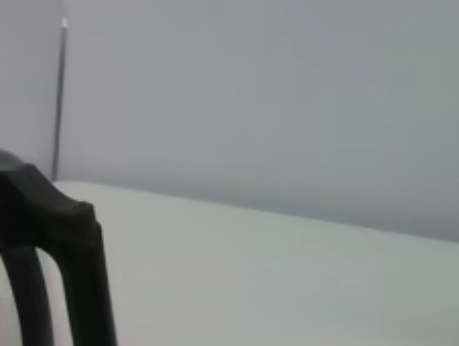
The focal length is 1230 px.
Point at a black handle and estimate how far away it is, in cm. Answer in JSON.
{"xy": [31, 216], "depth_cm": 48.9}
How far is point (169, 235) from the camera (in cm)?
81.8
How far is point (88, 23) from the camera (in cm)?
92.3
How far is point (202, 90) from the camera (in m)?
0.91
